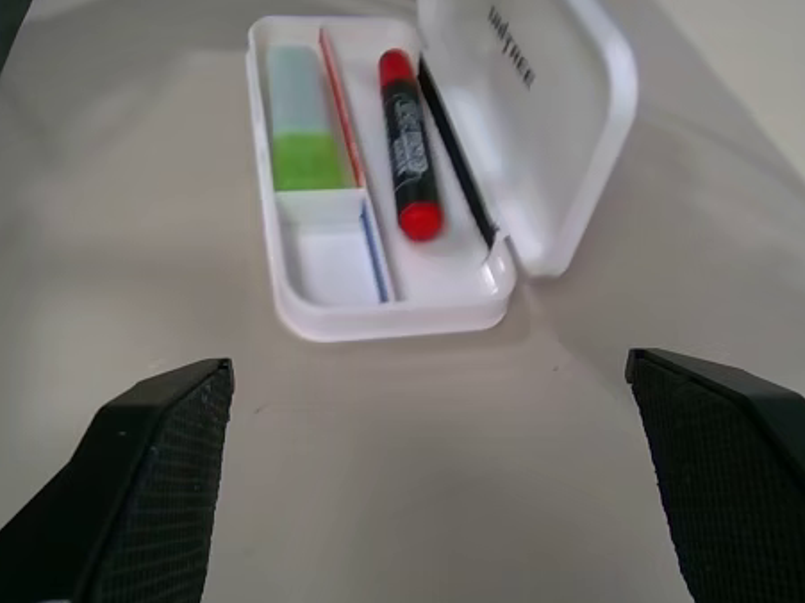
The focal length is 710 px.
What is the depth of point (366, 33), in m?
0.358
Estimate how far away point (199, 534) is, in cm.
8.4
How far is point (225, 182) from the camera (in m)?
0.292
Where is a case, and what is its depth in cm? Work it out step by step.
Pixel: (527, 81)
Edges: (266, 250), (605, 12)
Size in the image = √((605 - 266)² + (250 - 12)²) = 414 px
Actual size ≈ 13.4 cm
Distance = focal length · actual size / size in the image = 710 · 13.4 / 414 = 23.0 cm
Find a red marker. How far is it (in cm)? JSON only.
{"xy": [413, 172], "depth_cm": 28.1}
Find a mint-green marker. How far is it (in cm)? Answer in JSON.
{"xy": [306, 157], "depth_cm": 28.1}
